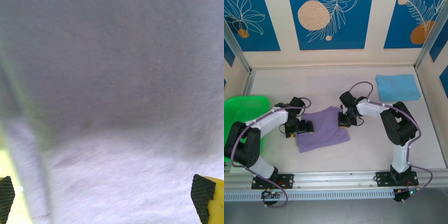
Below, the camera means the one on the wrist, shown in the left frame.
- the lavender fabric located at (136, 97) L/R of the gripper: Right
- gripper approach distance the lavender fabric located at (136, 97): 3 centimeters
